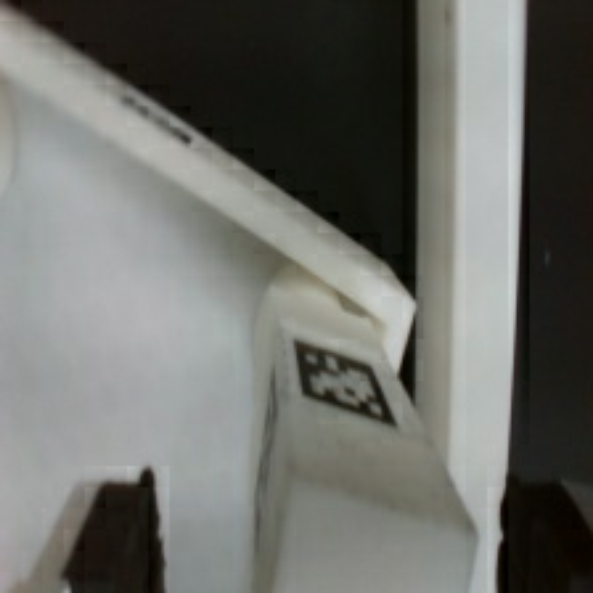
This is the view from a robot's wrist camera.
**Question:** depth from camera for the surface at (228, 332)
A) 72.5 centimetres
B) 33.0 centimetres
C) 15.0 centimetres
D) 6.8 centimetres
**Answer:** C) 15.0 centimetres

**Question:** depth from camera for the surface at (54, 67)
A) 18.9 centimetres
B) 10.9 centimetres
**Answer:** B) 10.9 centimetres

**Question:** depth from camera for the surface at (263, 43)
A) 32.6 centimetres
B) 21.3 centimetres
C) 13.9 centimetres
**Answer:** C) 13.9 centimetres

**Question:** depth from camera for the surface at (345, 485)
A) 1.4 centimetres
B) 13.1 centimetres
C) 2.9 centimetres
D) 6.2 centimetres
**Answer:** D) 6.2 centimetres

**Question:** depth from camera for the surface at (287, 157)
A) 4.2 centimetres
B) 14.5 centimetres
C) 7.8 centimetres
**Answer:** B) 14.5 centimetres

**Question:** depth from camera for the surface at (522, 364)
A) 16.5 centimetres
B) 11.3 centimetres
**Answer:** A) 16.5 centimetres

